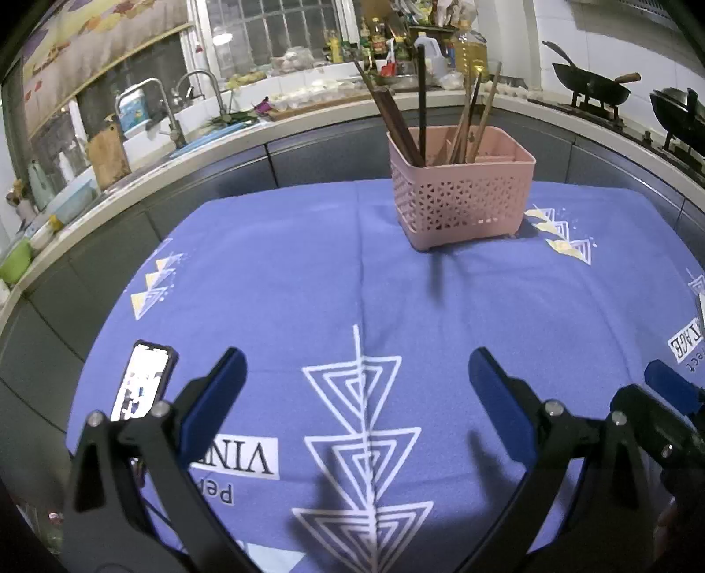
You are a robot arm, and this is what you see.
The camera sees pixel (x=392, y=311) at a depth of 0.256 meters.
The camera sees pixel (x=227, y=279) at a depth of 0.323 meters.
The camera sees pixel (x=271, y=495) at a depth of 0.147 meters.
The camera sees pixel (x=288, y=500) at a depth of 0.145 meters.
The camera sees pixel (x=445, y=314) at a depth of 0.245 meters.
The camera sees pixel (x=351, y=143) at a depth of 0.704 meters.
